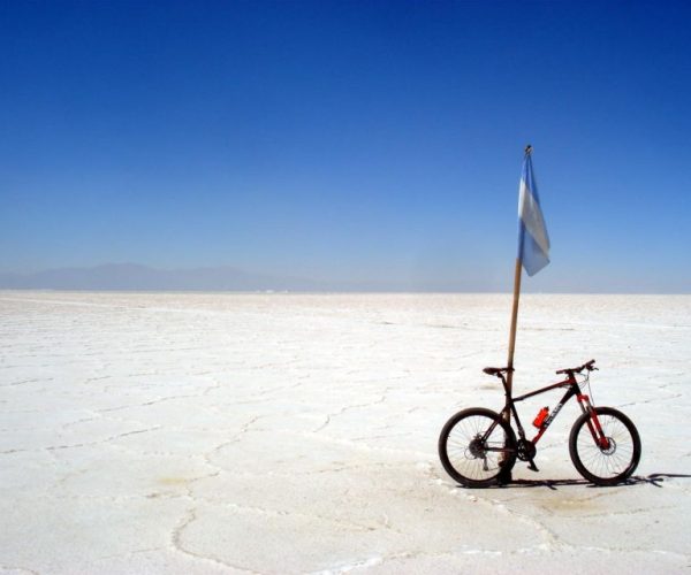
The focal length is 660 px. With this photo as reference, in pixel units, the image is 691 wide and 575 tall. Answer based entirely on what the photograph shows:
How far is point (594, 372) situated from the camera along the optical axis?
8.41 m

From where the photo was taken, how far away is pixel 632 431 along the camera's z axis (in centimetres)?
394

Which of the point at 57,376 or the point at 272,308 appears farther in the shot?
the point at 272,308

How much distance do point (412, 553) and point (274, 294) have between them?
172 feet

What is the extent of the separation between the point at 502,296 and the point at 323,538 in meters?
54.1

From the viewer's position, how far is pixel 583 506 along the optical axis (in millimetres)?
3615

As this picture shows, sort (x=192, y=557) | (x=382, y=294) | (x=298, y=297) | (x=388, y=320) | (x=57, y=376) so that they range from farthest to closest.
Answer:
1. (x=382, y=294)
2. (x=298, y=297)
3. (x=388, y=320)
4. (x=57, y=376)
5. (x=192, y=557)

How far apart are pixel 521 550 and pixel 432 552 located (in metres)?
0.41

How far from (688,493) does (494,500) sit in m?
1.16

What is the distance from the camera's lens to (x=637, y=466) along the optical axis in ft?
14.0

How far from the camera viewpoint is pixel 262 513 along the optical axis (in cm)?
345

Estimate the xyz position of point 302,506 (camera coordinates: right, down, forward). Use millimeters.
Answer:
(-234, 1188, 3574)

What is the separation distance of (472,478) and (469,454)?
1.90 feet

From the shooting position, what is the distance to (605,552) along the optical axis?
3002 millimetres

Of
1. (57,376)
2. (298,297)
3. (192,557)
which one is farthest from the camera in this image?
(298,297)

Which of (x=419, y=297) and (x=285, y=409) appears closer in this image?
(x=285, y=409)

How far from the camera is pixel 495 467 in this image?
4.31 metres

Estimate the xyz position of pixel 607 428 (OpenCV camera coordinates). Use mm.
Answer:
(2157, 1161, 5434)

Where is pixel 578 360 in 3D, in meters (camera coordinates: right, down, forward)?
(3.47, 1.09, 9.81)

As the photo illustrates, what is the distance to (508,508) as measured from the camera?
358 centimetres

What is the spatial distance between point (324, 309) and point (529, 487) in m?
21.7

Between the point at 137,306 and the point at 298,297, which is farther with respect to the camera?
the point at 298,297

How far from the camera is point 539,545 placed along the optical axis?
10.1ft
